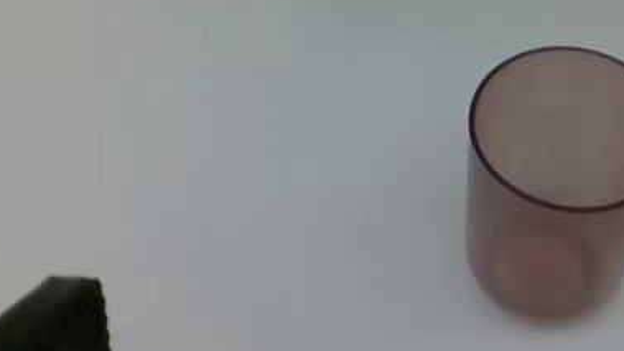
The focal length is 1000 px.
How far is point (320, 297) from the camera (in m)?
0.398
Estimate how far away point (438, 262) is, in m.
0.407
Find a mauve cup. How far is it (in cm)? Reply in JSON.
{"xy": [570, 127], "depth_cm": 38.2}
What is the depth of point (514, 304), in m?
0.382
